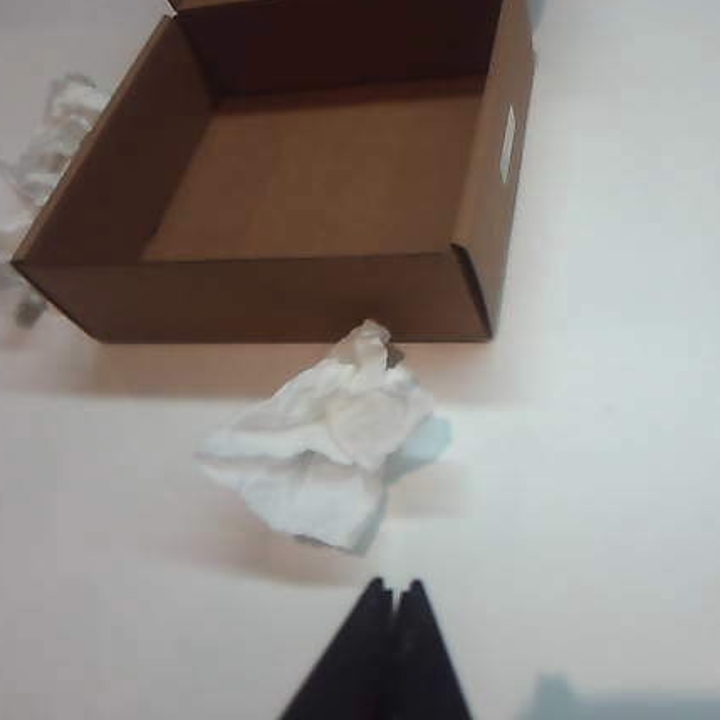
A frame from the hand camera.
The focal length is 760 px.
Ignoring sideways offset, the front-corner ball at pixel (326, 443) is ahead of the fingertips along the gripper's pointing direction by 16 centimeters.
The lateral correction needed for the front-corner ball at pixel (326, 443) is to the left.
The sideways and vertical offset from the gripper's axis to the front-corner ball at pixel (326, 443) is 5 centimeters left and 11 centimeters down.
